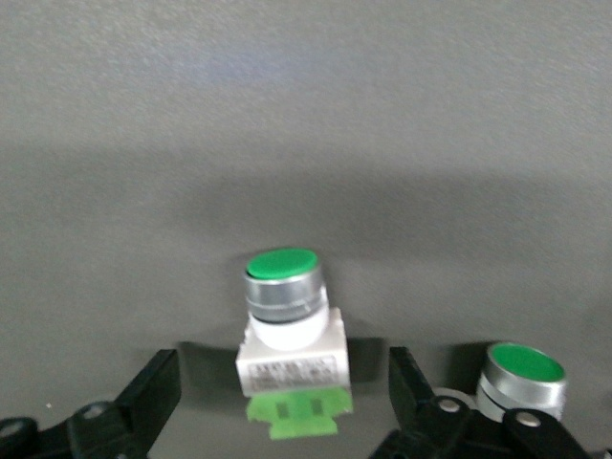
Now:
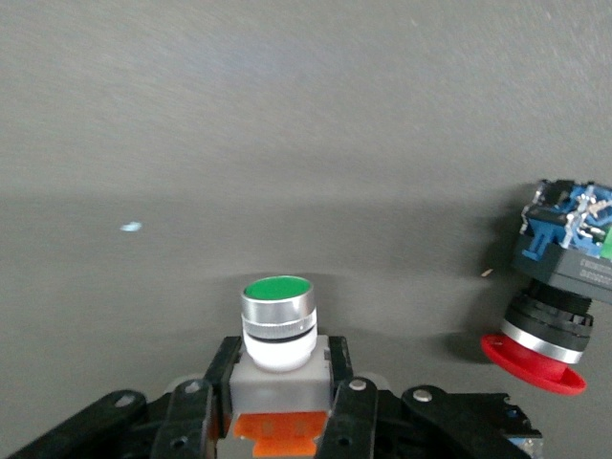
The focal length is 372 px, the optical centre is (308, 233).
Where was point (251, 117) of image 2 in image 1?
[468, 155]
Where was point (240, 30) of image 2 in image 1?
[475, 55]
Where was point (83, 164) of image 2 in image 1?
[263, 196]
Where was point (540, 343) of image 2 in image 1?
out of view
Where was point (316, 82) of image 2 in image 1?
[549, 121]
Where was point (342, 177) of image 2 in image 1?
[553, 226]
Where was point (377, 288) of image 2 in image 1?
[563, 341]
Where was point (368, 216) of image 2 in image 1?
[572, 268]
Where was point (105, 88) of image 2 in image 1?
[303, 111]
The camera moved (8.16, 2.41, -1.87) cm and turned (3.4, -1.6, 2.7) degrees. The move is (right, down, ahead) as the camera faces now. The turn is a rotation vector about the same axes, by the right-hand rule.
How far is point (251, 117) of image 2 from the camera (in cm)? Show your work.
In image 1: (468, 155)
Lens distortion: small
Without the rotation = (468, 155) rotated by (-3.4, 1.6, -2.7) degrees = (475, 169)
Shift in x = 475 - 251 = 224 px
Pixels from centre = 475 - 308 = 167 px
Depth = (focal length * move right - pixels from centre * move ahead) / shift = (372 * 8.16 - 167 * (-1.87)) / 224 = (3035.52 - (-312.29)) / 224 = 3347.81 / 224 = 14.9 cm
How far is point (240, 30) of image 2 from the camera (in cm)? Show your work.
In image 1: (475, 55)
Lens distortion: small
Without the rotation = (475, 55) rotated by (-3.4, 1.6, -2.7) degrees = (475, 72)
Shift in x = 475 - 240 = 235 px
Pixels from centre = 475 - 308 = 167 px
Depth = (focal length * move right - pixels from centre * move ahead) / shift = (372 * 8.16 - 167 * (-1.87)) / 235 = (3035.52 - (-312.29)) / 235 = 3347.81 / 235 = 14.2 cm
